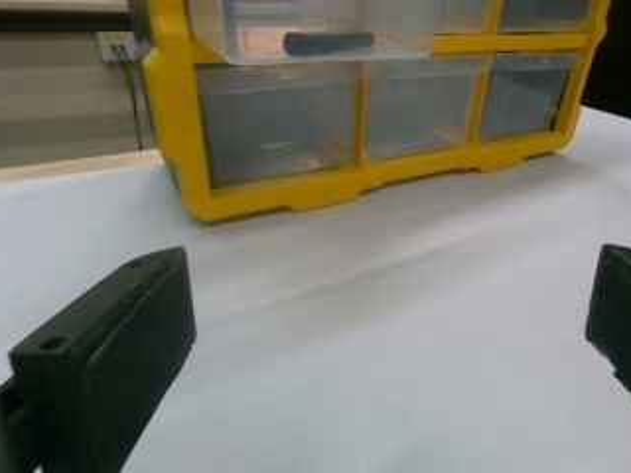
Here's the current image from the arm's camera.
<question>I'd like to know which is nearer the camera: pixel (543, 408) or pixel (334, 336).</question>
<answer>pixel (543, 408)</answer>
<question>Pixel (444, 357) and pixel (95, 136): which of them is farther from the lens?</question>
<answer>pixel (95, 136)</answer>
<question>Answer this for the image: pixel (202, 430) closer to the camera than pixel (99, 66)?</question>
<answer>Yes.</answer>
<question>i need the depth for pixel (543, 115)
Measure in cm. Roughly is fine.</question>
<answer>42</answer>
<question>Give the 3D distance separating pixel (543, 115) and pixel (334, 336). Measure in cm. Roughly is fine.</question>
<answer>34</answer>
